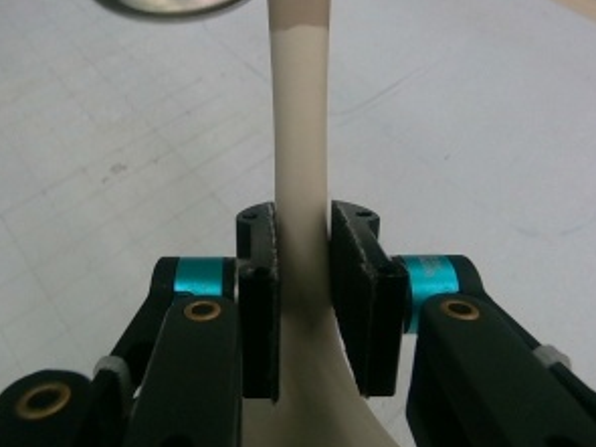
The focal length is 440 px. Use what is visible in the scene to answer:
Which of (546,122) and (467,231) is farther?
(546,122)

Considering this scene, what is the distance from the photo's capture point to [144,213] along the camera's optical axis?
0.223m

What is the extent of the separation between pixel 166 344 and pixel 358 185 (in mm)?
197

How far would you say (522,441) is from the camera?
0.047 metres

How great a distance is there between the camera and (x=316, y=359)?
0.300ft

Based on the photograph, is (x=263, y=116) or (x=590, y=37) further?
(x=590, y=37)

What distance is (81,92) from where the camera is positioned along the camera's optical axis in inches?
10.44

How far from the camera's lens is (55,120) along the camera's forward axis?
252 mm

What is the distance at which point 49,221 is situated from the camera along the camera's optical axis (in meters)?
0.216

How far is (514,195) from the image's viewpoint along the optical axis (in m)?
0.251

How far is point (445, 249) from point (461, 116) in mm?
99

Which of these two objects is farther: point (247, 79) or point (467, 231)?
point (247, 79)

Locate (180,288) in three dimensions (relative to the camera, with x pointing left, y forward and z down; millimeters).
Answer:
(21, 79, 12)

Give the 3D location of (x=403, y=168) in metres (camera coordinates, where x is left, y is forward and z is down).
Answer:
(-0.058, 0.254, -0.031)

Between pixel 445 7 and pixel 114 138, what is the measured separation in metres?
0.264

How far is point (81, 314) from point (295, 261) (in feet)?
0.469

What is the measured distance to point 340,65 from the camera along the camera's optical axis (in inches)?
11.68

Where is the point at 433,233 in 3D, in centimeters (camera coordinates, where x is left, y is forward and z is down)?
(-6.9, 23.3, 0.5)

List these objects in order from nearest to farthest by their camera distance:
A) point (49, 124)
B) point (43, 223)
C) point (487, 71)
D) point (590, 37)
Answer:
point (43, 223), point (49, 124), point (487, 71), point (590, 37)

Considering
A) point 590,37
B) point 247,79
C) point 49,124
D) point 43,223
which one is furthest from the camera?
point 590,37

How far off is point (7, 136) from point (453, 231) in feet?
0.842

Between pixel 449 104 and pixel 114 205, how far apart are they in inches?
8.34

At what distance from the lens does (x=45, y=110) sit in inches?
10.05
